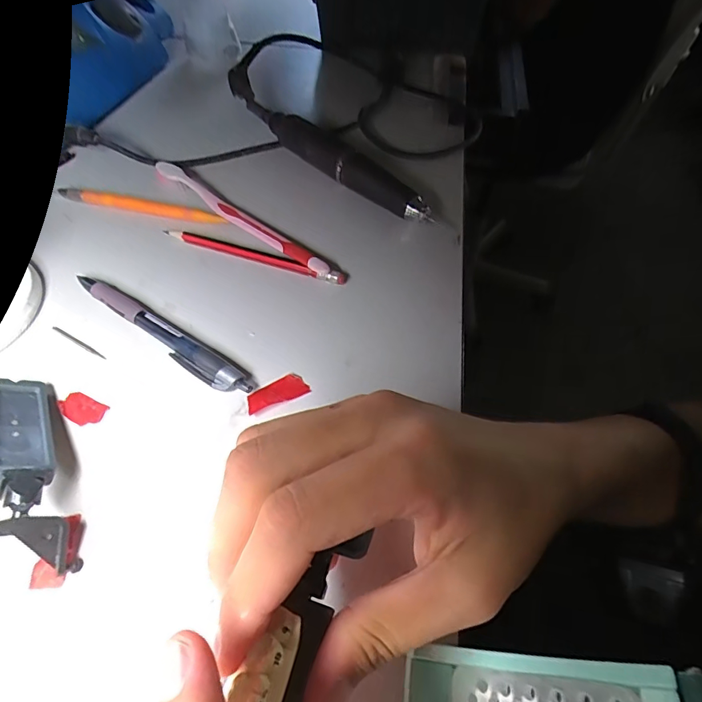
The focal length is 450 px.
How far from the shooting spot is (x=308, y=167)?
35.9cm

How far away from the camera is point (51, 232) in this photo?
12.51 inches

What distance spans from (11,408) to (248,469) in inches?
6.35

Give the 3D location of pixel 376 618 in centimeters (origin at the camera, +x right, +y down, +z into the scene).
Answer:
(0.8, 8.2, 13.7)

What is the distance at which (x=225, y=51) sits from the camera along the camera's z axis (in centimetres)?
47.7

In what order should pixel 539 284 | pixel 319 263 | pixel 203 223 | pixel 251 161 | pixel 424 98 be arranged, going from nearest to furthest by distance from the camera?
1. pixel 319 263
2. pixel 203 223
3. pixel 251 161
4. pixel 424 98
5. pixel 539 284

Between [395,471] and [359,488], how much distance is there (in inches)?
0.44

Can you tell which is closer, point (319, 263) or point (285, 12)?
point (319, 263)

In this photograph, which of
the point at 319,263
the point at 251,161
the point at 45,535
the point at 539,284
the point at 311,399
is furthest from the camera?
the point at 539,284

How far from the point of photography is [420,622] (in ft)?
0.45

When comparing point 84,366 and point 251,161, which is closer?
point 84,366

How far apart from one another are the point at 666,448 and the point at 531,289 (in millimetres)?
1326

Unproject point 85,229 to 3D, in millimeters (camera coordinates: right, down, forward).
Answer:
(-188, -87, 318)

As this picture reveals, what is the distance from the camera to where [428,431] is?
0.13m

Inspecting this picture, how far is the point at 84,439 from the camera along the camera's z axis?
22.7 centimetres

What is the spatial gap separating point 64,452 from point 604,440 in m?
0.26

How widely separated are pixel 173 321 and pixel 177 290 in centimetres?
2.4

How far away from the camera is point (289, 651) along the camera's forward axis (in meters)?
0.13

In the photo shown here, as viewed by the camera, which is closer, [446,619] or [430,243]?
[446,619]

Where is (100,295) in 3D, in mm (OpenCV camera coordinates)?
(-153, -34, 273)

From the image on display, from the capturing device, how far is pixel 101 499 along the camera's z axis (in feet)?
0.69

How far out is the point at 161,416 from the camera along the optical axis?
0.773ft

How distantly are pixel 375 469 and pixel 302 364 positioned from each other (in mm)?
137
